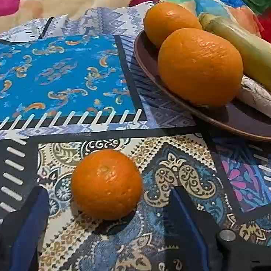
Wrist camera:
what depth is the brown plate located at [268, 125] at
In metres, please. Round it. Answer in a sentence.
The brown plate located at [268, 125] has a depth from the camera of 0.16 m.
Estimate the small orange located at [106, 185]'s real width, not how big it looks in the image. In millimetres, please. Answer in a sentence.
The small orange located at [106, 185] measures 36 mm across.
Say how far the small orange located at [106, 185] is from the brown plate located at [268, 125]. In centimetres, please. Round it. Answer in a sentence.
The real-world distance between the small orange located at [106, 185] and the brown plate located at [268, 125] is approximately 15 cm.
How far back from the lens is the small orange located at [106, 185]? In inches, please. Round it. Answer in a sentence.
In this image, the depth of the small orange located at [106, 185] is roughly 4 in.
